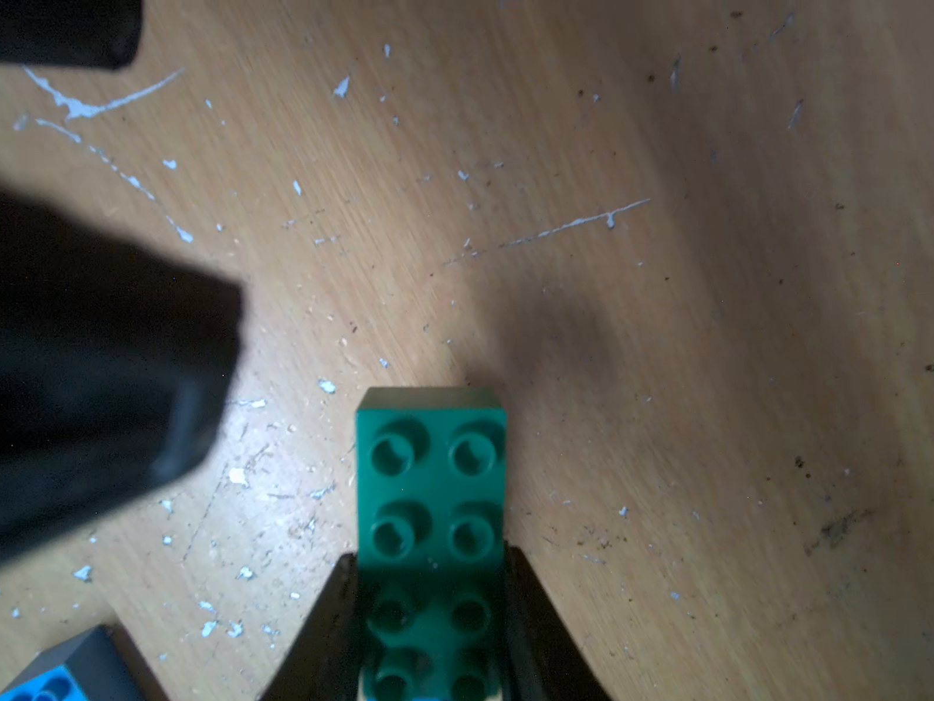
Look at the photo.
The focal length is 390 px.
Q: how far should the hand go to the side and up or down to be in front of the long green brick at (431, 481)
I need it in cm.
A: right: 0.3 centimetres, up: 3.0 centimetres
